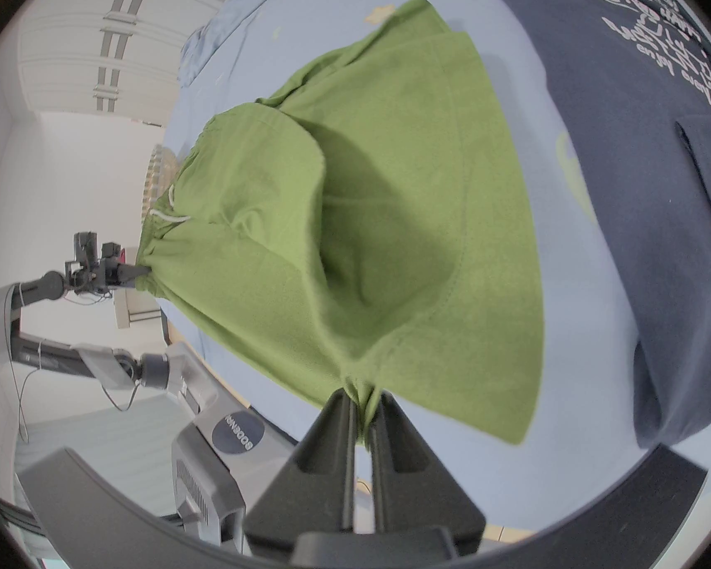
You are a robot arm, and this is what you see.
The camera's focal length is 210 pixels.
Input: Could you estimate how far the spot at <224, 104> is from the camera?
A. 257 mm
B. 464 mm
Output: A
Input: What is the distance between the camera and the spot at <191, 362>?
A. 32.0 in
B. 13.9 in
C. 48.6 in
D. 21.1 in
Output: B
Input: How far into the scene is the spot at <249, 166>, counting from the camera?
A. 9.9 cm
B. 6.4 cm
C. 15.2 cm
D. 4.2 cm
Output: C
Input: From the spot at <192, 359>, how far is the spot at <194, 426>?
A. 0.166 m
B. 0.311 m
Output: A
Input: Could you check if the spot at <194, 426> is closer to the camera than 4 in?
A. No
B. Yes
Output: A
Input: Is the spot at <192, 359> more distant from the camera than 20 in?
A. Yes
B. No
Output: B
